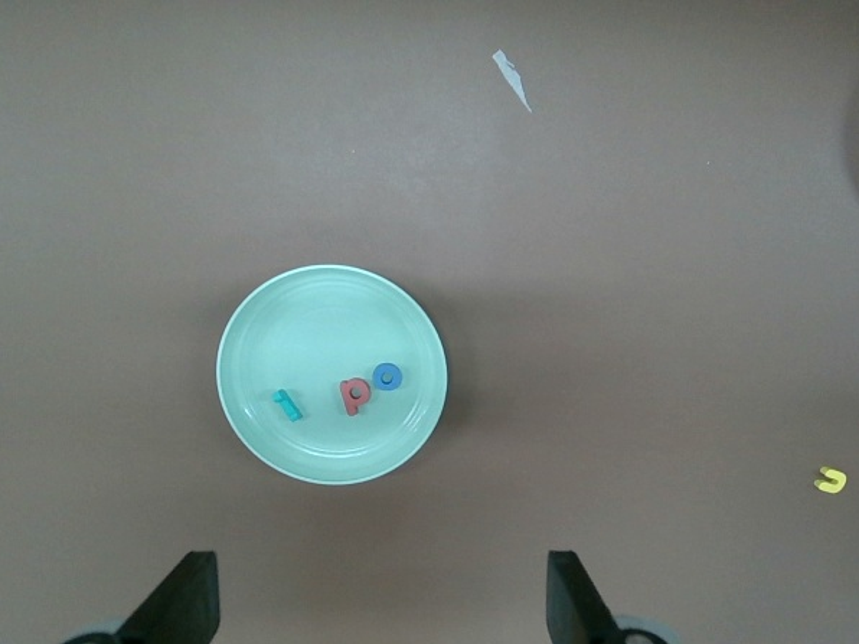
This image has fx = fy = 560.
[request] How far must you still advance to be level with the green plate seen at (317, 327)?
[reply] Roughly 0.335 metres.
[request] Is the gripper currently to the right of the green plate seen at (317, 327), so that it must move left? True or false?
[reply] True.
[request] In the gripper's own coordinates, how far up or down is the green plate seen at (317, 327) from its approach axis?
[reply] Up by 0.054 metres.
